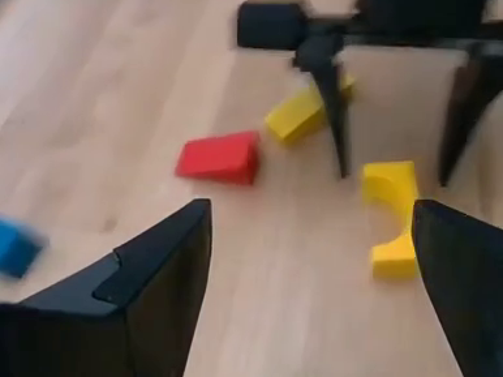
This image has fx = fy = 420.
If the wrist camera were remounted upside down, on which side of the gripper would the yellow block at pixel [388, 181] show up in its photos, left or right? left
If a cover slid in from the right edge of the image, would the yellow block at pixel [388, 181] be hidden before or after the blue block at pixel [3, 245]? before
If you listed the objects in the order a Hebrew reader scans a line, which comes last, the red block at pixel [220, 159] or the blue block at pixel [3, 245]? the blue block
